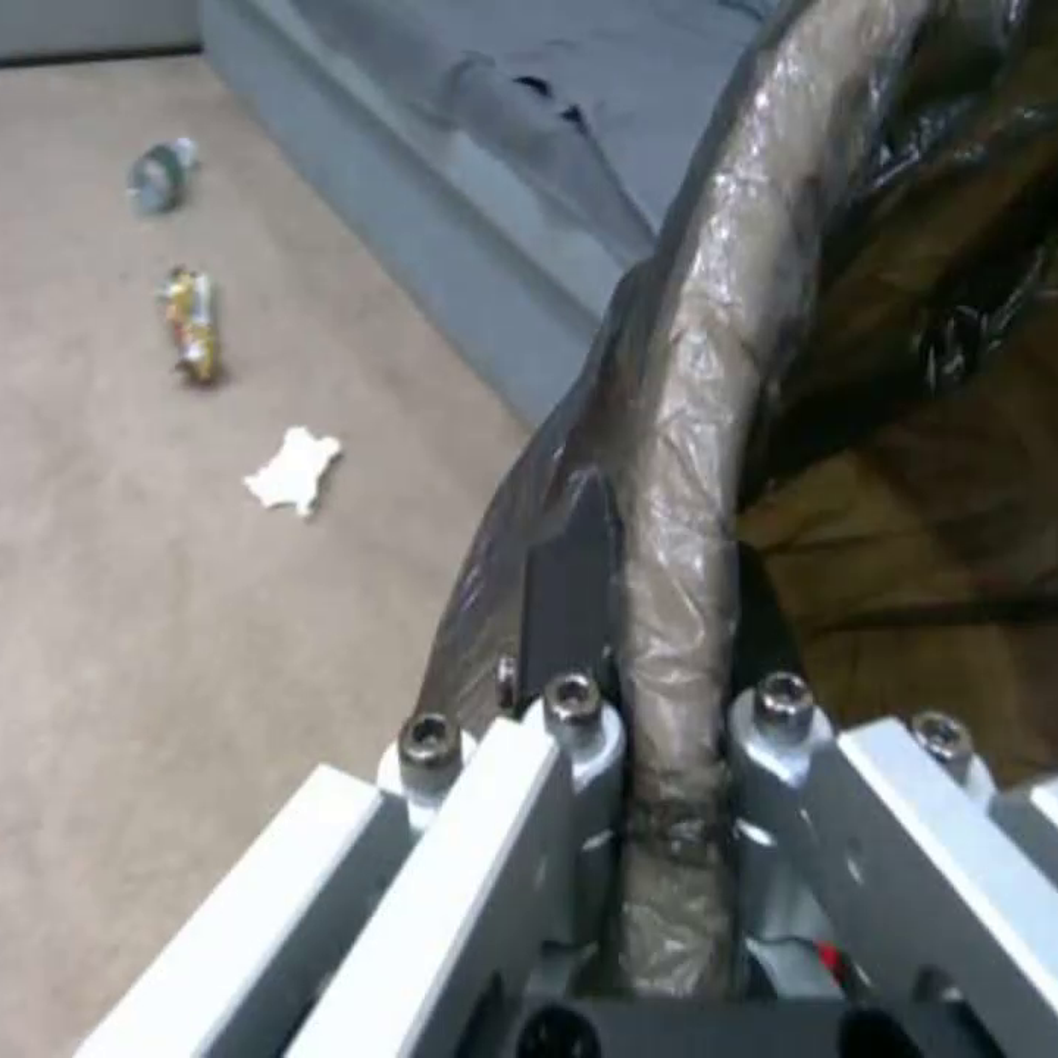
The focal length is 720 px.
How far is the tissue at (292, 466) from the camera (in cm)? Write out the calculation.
Actual span: about 9.5 cm
Edge pixels: (272, 507), (310, 431)
Span in the image = sqrt((310 - 272)^2 + (507 - 431)^2) = 85 px
Depth = focal length * actual span / span in the image = 720 * 9.5 / 85 = 80.5 cm
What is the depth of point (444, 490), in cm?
82.5
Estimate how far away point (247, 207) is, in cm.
115.5
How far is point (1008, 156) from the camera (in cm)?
17.3
